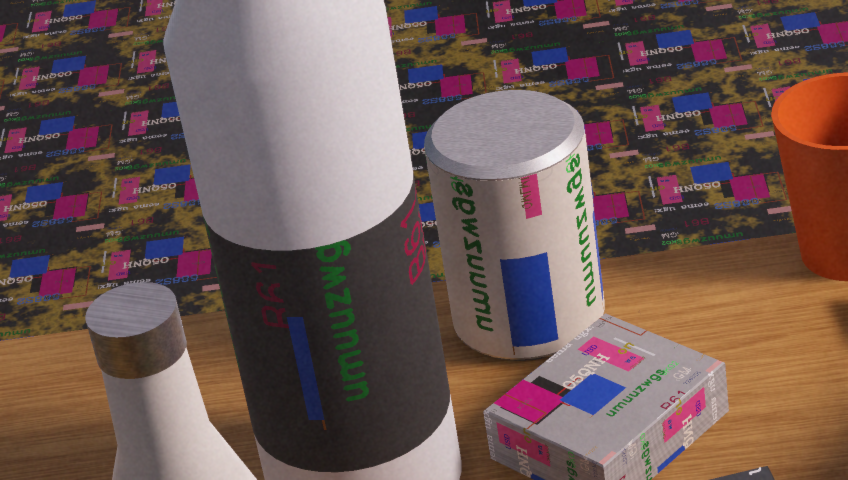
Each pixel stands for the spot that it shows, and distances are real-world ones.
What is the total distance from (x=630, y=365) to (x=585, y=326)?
6.3 cm

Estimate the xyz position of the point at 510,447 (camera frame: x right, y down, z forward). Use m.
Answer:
(0.038, 0.091, 0.976)

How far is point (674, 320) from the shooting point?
105.8 cm

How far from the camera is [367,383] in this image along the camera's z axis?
91.3cm

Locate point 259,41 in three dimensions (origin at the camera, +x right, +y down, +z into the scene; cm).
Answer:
(-6.2, -7.4, 82.8)

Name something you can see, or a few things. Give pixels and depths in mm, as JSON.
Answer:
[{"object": "box", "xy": [607, 407], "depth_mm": 965}]

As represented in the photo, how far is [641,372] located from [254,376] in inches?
6.94

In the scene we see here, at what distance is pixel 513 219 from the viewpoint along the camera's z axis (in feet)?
3.27

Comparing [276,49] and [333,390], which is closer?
[276,49]

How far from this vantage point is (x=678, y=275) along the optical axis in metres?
1.09

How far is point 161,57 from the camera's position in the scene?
290.7 cm

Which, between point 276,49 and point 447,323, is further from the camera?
point 447,323

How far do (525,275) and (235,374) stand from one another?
0.16m

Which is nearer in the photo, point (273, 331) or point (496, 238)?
point (273, 331)

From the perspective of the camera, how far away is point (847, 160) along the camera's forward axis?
1015 millimetres

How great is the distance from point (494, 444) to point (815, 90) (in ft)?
0.79

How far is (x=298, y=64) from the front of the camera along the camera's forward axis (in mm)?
829

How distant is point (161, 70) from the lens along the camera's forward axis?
9.440ft
